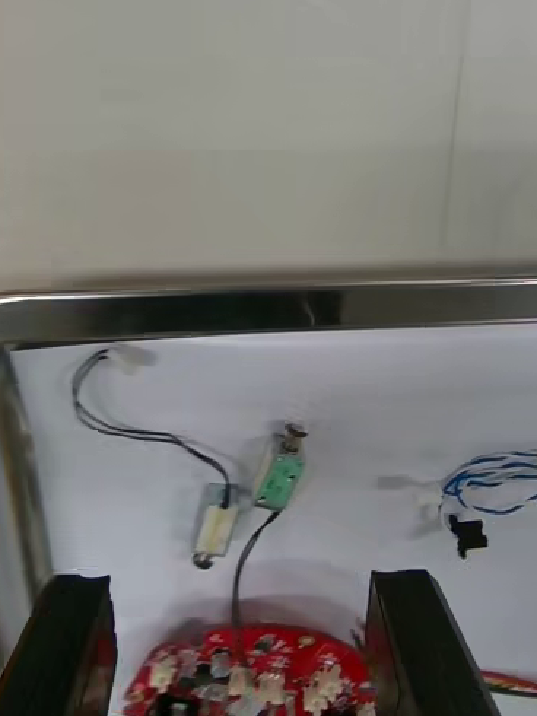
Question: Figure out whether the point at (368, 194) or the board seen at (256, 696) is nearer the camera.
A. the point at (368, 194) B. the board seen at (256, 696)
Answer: A

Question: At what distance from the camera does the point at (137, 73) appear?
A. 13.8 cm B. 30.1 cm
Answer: A

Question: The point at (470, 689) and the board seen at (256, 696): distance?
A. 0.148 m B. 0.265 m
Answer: A

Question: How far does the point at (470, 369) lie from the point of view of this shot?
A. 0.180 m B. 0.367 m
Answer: A

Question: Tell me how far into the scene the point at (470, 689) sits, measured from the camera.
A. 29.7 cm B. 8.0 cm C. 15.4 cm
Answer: B

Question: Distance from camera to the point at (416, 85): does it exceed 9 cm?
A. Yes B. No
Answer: A

